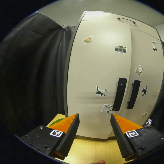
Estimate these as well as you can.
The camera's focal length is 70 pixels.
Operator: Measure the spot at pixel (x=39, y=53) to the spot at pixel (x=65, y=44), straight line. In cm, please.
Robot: 30.3 centimetres
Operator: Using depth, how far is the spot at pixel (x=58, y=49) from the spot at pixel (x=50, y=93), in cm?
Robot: 51.7 centimetres
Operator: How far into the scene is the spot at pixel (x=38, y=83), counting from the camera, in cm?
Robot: 57.1 centimetres
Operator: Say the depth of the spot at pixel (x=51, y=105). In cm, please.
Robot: 67.3 centimetres
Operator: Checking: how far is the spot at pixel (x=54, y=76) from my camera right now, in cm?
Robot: 68.8 centimetres
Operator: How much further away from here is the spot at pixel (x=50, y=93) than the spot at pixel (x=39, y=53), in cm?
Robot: 14.4 centimetres
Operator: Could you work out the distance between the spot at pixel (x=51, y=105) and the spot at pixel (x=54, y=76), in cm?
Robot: 33.7 centimetres
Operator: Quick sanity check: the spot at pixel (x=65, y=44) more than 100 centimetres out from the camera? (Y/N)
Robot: N
